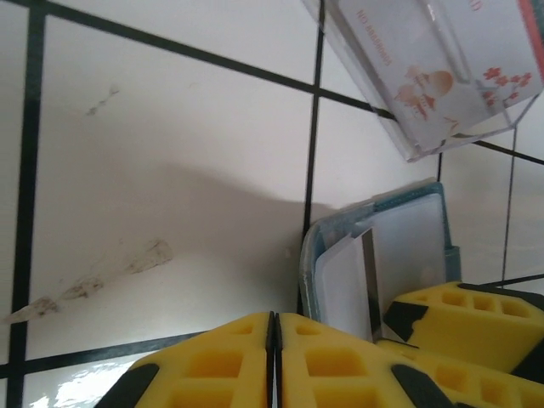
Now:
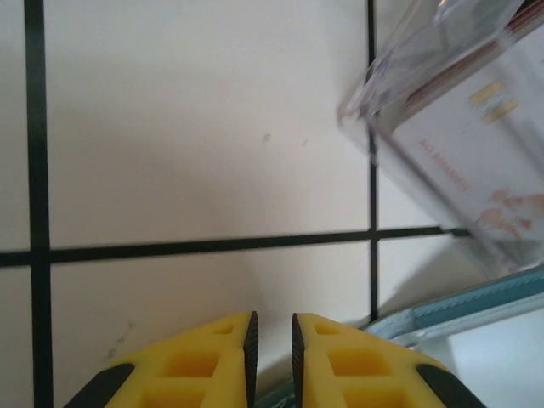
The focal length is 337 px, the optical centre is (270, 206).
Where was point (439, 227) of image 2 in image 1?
[368, 104]
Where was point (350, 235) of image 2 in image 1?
[298, 83]
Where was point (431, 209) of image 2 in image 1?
[363, 87]
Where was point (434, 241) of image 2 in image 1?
[363, 114]
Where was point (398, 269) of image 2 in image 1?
[333, 125]
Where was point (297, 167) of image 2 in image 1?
[260, 12]
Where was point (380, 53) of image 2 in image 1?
out of view
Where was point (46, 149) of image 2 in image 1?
out of view
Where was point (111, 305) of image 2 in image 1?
[98, 71]
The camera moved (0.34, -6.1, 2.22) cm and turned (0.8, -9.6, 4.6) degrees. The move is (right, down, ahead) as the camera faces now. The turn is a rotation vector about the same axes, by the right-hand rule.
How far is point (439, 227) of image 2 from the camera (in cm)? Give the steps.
Same point in image 1: (368, 104)
Lens distortion: small
Corrected for the turn = (368, 104) rotated by (-0.8, 9.6, -4.6) degrees = (423, 92)
Disparity in y = 92 − 227 = -135 px
Pixels from centre = 92 − 206 = -114 px
Depth = (focal length × move down − pixels from centre × move ahead) / disparity = (337 × (-6.1) − (-114) × 2.22) / (-135) = (-2055.7 − (-253.08)) / (-135) = -1802.62 / (-135) = 13.4 cm
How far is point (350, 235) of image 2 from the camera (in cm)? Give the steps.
Same point in image 1: (298, 83)
Lens distortion: small
Corrected for the turn = (298, 83) rotated by (-0.8, 9.6, -4.6) degrees = (346, 81)
Disparity in y = 81 − 235 = -154 px
Pixels from centre = 81 − 206 = -125 px
Depth = (focal length × move down − pixels from centre × move ahead) / disparity = (337 × (-6.1) − (-125) × 2.22) / (-154) = (-2055.7 − (-277.5)) / (-154) = -1778.2 / (-154) = 11.5 cm
